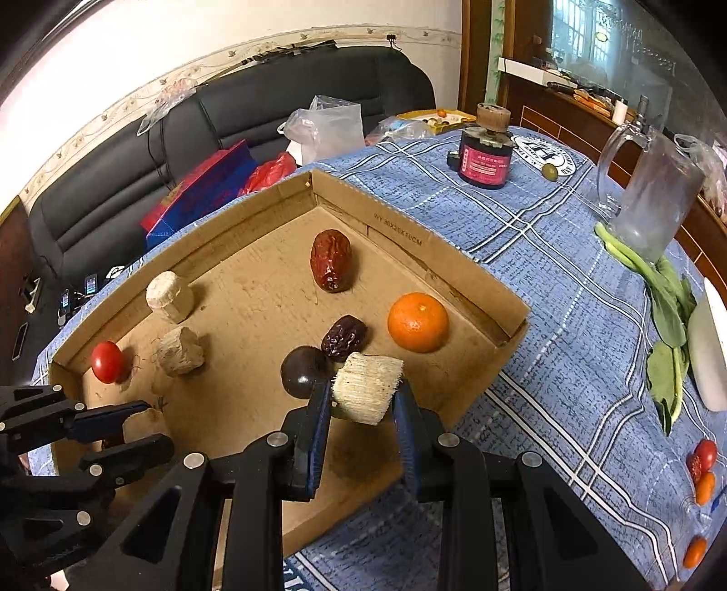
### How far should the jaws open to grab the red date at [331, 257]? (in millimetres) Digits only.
27

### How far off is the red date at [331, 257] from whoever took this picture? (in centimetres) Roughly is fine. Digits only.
17

